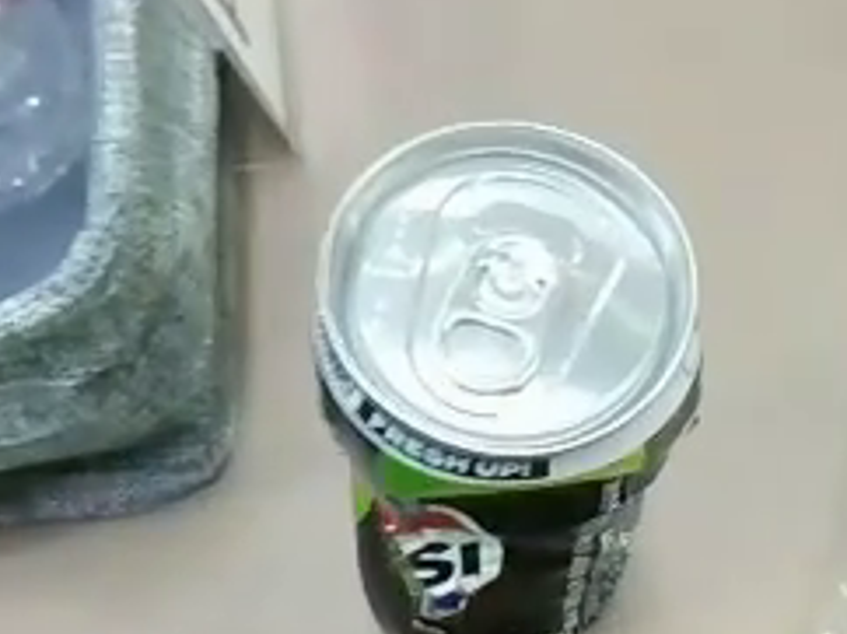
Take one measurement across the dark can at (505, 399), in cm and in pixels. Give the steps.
Real span ≈ 5.1 cm
Opposite edges: (323, 399), (694, 399)
Span in the image = 694 - 323 = 371 px
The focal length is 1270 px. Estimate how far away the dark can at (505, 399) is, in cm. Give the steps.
Depth = focal length · real span / span in the image = 1270 · 5.1 / 371 = 17.5 cm
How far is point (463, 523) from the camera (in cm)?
19.0
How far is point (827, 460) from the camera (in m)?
0.300
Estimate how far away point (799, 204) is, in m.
0.329
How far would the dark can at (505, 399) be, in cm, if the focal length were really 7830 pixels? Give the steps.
Depth = focal length · real span / span in the image = 7830 · 5.1 / 371 = 107.6 cm
